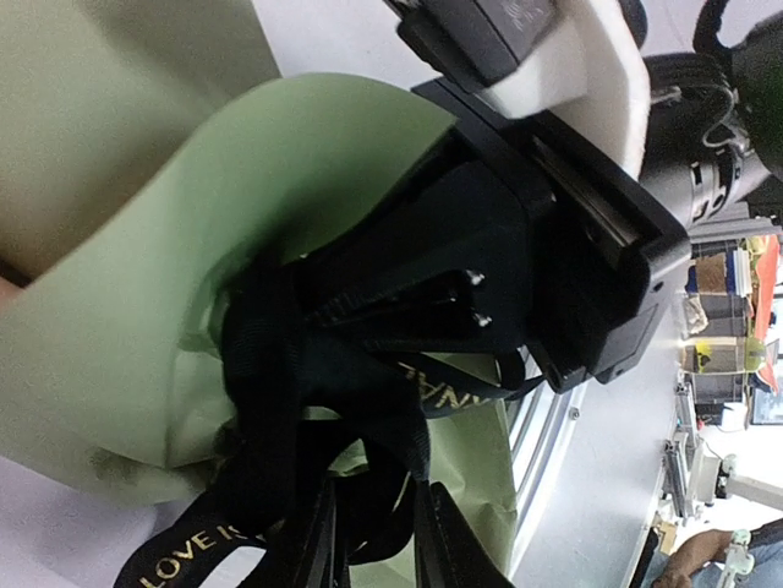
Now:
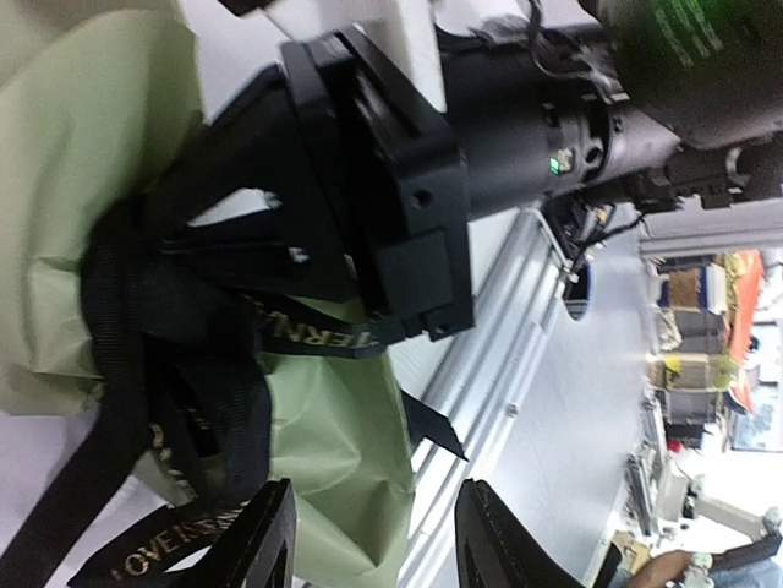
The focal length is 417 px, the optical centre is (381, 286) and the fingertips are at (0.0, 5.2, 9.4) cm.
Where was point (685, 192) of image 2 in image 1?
[762, 213]
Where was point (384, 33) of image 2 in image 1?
[580, 109]
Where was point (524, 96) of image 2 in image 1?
[676, 157]
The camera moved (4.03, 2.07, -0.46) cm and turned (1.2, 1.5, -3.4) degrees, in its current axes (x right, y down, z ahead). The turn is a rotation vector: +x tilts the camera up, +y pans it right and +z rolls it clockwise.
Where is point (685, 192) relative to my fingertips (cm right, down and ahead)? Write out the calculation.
In image 1: (762, 213)
Lens distortion: too large to triangulate
Depth by eye ≈ 13.6 cm
Right of the camera ≈ 12.4 cm
Down from the camera ≈ -3.8 cm
Offset = (right, down, depth) - fingertips = (12.4, -3.8, 13.6) - (0.0, 5.2, 9.4) = (12.4, -9.0, 4.2) cm
Between the fingers? no
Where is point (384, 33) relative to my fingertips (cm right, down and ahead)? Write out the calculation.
In image 1: (580, 109)
Lens distortion: too large to triangulate
Depth by eye ≈ 7.8 cm
Right of the camera ≈ 0.1 cm
Down from the camera ≈ -5.4 cm
Offset = (right, down, depth) - fingertips = (0.1, -5.4, 7.8) - (0.0, 5.2, 9.4) = (0.1, -10.6, -1.6) cm
Between the fingers? no
